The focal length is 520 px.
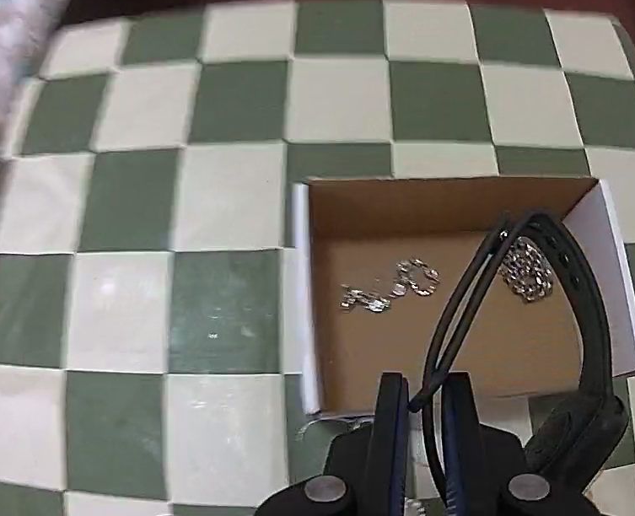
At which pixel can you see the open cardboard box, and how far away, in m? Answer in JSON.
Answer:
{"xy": [389, 352], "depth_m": 0.308}

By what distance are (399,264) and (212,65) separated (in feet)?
0.710

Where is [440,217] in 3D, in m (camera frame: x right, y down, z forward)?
(0.076, -0.025, 0.312)

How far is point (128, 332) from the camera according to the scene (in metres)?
0.318

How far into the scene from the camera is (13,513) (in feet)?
0.909

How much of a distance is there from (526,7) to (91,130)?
99.7 centimetres

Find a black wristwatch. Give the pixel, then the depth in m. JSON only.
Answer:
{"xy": [594, 329], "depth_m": 0.116}

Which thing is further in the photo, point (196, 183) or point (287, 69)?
point (287, 69)

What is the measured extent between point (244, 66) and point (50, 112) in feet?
0.556

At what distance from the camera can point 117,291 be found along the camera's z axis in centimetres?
32.7

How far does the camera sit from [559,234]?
0.413 ft

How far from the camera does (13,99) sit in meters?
0.423

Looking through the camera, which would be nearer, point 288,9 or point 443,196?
point 443,196

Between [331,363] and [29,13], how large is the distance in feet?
1.539

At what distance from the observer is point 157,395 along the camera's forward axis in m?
0.305

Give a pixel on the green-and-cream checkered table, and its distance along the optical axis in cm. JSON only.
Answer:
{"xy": [146, 270], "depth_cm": 33.2}

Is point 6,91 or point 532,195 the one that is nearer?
point 532,195

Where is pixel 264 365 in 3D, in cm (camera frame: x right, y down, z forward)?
(-3.3, 6.5, 30.9)

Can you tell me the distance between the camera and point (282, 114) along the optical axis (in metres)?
0.368

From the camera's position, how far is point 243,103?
373 mm
